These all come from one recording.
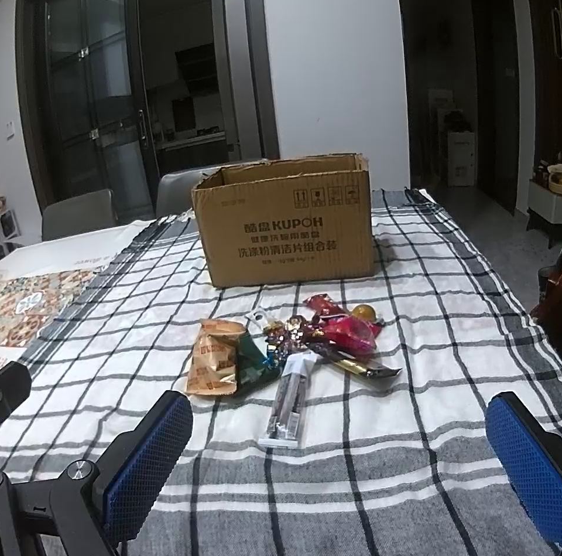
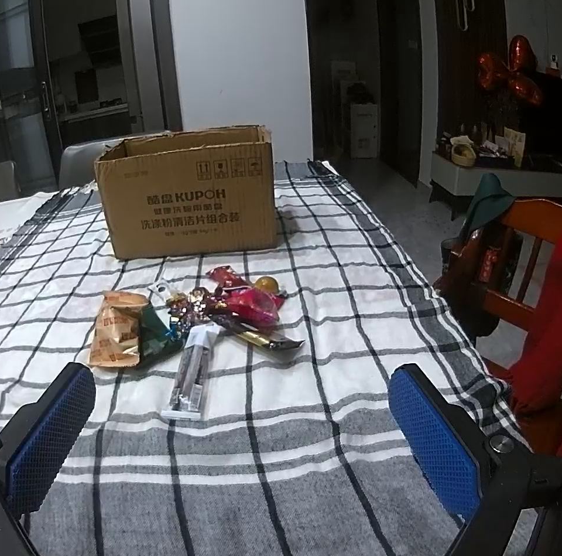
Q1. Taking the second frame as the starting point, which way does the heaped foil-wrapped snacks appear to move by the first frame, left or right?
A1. right

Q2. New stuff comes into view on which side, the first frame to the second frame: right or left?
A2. right

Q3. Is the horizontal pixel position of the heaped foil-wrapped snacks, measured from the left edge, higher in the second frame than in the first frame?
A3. no

